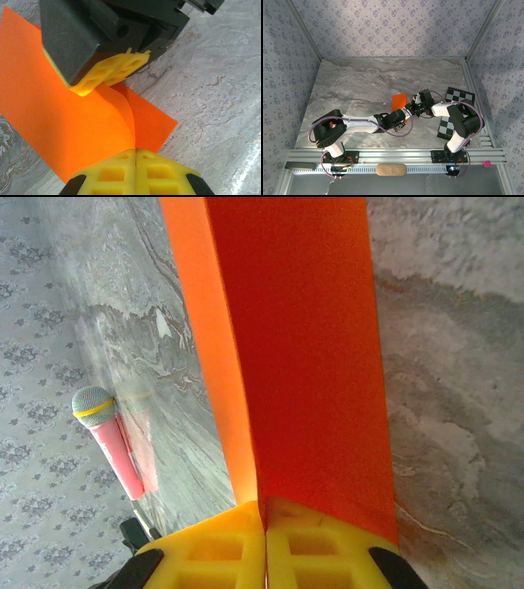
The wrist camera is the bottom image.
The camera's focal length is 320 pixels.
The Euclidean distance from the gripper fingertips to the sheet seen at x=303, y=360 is 1.8 inches.
